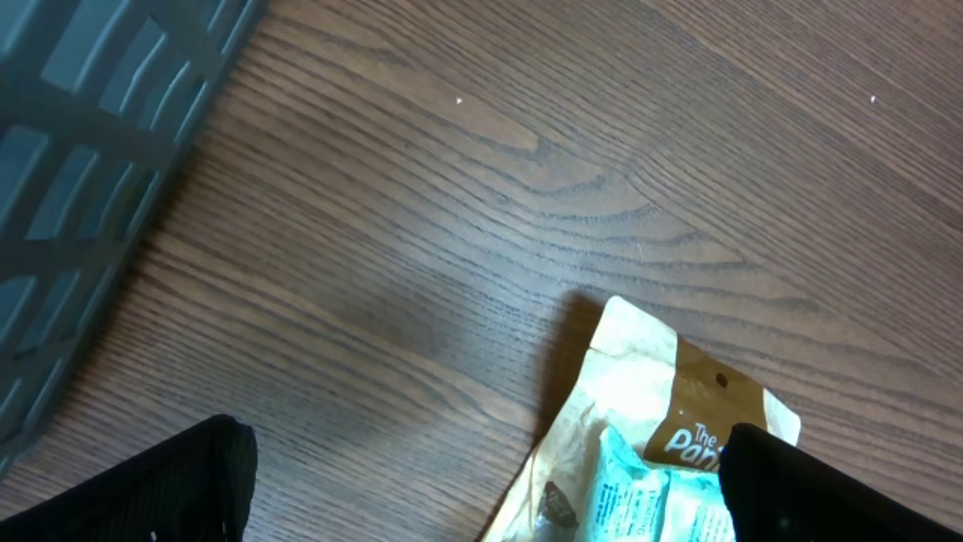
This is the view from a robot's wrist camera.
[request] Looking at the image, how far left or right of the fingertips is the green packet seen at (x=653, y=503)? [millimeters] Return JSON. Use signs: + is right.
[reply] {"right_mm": 70}
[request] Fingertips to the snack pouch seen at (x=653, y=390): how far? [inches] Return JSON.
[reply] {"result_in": 5.8}
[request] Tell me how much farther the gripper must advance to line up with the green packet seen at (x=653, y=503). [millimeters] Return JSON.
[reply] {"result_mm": 65}
